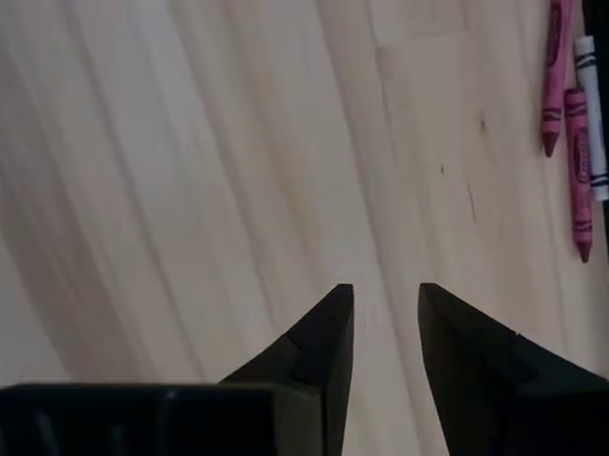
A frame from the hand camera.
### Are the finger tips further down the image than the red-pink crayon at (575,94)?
Yes.

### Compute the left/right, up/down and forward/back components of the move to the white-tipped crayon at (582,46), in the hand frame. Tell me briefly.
Roughly 10.3 cm right, 6.9 cm up and 12.2 cm forward.

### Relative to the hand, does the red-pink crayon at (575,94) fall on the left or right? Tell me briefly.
Right, no doubt.

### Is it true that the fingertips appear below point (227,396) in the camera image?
No.

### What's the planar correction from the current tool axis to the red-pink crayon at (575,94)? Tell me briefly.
You'd move 10.1 cm right and 4.7 cm up.

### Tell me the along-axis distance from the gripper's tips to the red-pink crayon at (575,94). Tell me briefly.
About 11.7 cm.

